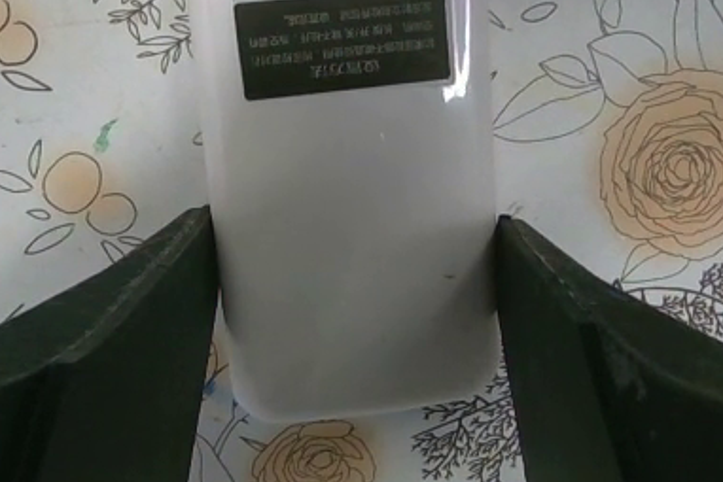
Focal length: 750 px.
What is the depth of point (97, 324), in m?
0.088
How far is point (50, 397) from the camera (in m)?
0.068
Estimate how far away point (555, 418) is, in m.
0.099
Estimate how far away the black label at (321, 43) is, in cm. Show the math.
Actual span ≈ 3.7 cm
Opposite edges: (238, 52), (447, 30)
Span in pixels = √((447 - 238)² + (52 - 30)²) = 210 px
Distance from the camera = focal length · actual span / span in pixels = 750 · 3.7 / 210 = 13.2 cm
